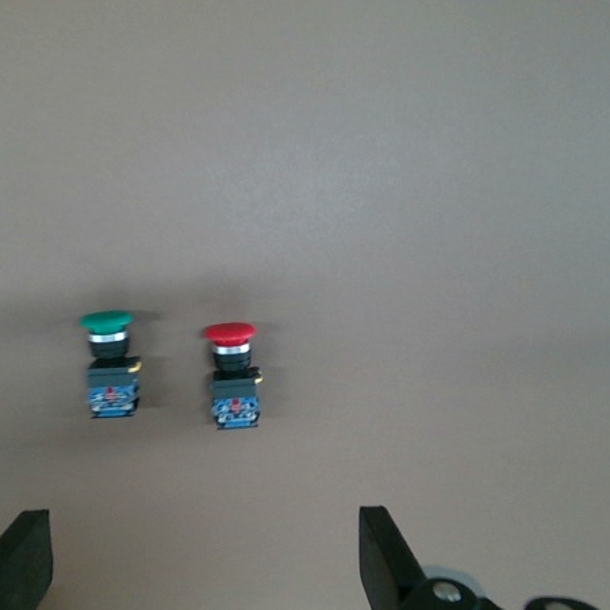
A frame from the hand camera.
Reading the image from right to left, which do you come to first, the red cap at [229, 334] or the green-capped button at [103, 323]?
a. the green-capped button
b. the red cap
b.
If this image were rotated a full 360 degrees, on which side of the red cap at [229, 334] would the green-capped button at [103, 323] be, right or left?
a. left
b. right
a.
